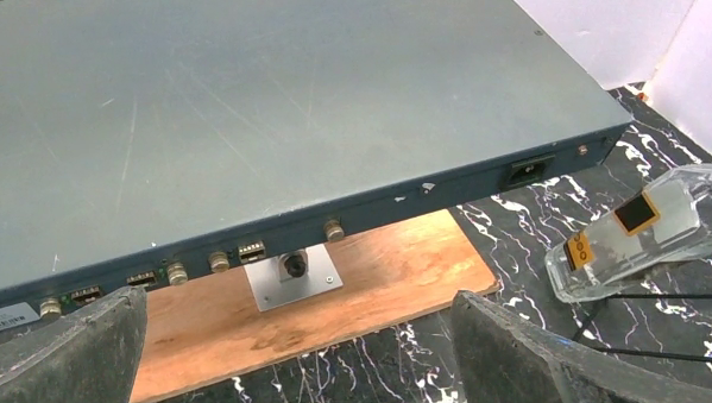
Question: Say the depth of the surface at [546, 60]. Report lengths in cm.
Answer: 37.2 cm.

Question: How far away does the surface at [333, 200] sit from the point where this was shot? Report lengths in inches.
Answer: 11.1 in.

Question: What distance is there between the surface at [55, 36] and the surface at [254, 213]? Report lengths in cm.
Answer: 22.1 cm.

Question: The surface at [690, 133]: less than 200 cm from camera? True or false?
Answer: True.

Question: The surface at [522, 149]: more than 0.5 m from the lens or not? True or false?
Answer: False.

